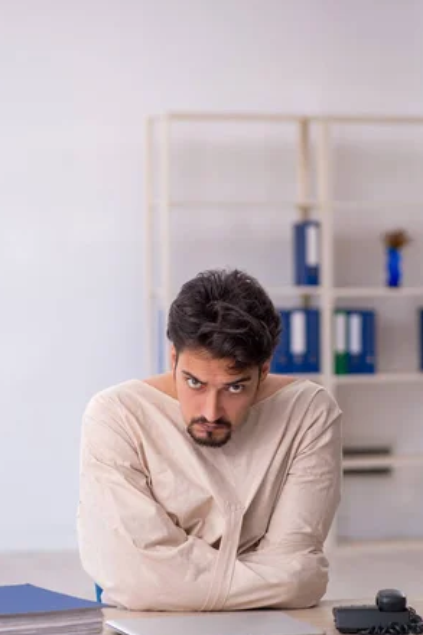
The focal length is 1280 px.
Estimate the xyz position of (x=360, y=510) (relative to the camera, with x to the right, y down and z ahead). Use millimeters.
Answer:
(779, 1009, 6687)

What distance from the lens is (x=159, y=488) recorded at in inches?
95.7

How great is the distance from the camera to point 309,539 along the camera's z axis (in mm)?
2408

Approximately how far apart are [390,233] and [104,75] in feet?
5.39

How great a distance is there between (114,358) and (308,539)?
4.12 meters

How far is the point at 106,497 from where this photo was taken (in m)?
2.35

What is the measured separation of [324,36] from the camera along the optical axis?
22.0 feet

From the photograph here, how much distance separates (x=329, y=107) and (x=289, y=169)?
39 cm

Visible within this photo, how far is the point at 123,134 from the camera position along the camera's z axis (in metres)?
6.51

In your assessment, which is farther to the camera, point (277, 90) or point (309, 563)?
point (277, 90)

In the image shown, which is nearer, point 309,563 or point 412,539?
point 309,563

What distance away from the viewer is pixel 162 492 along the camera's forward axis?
2425mm

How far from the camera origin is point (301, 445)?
8.27 ft

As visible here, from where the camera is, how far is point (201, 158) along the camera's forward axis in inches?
259

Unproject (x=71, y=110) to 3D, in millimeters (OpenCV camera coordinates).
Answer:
(-703, -1039, 6460)

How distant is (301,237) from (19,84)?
1.60m

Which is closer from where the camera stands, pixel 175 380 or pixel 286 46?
pixel 175 380

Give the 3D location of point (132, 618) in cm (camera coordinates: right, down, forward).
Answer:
(-13, 49, 206)

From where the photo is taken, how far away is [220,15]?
6.59 metres

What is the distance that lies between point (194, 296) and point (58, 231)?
4.10 meters

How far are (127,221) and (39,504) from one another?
4.90 ft
